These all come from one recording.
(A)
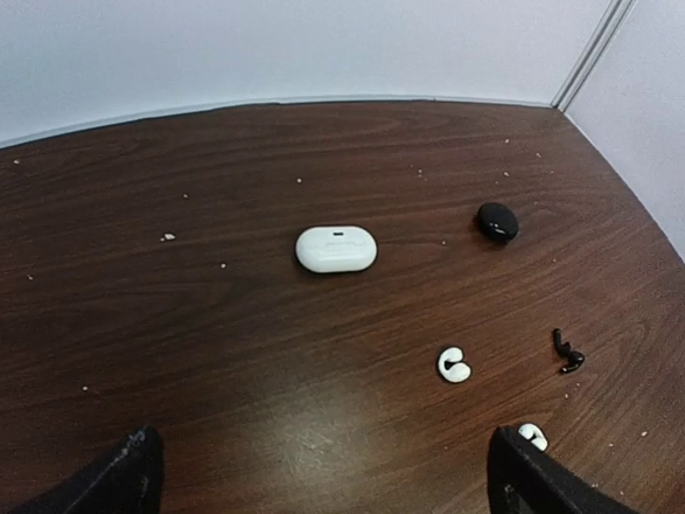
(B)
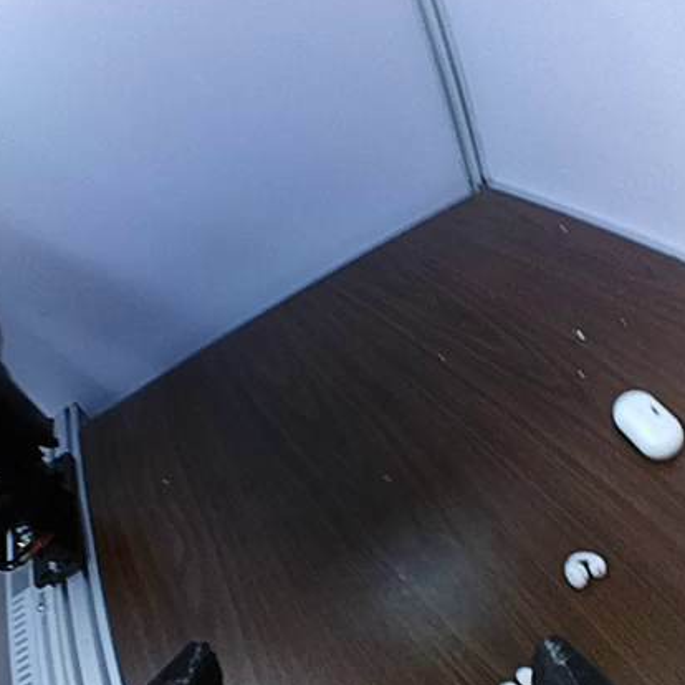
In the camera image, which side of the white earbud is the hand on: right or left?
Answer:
left
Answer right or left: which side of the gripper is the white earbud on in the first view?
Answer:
right
